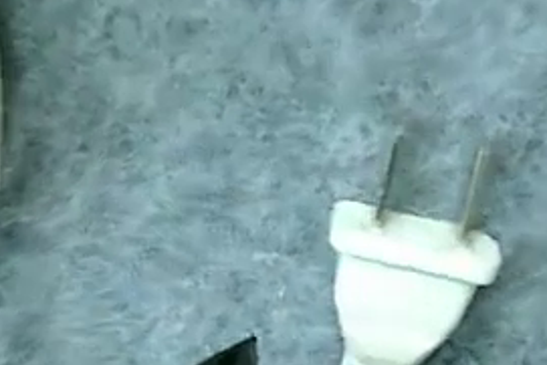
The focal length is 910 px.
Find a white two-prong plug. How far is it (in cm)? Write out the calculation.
Location: (412, 271)
Edges: (335, 300), (468, 301)
Apparent size = √((468 - 335)² + (301 - 300)²) = 133 px
Real size ≈ 2.0 cm
Depth = focal length × real size / apparent size = 910 × 2.0 / 133 = 13.7 cm
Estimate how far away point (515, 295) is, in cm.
15.1
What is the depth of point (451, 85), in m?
0.14
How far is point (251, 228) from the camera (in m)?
0.15
